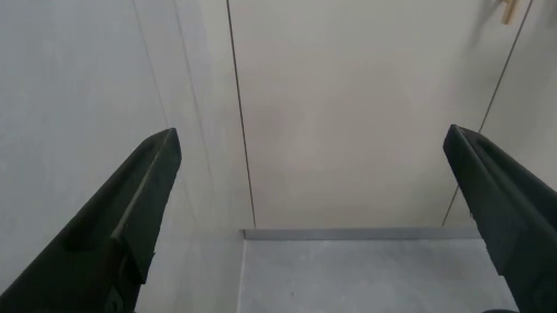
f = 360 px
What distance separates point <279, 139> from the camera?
57.9 centimeters

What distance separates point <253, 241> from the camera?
83.4 centimeters

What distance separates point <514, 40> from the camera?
46.2 centimeters

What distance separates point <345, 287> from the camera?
77.0 centimeters

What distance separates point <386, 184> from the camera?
64.1 centimeters

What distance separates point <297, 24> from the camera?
45.6 centimeters

